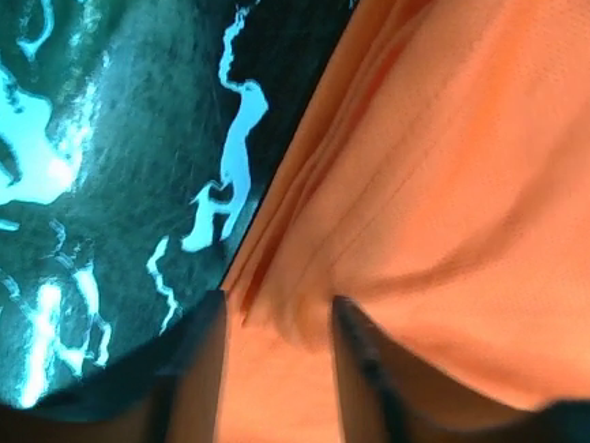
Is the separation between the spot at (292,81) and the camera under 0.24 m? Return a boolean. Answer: true
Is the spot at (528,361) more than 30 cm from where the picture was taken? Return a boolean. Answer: false
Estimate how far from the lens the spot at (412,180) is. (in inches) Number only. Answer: 5.2
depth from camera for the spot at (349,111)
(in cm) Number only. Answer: 12.7
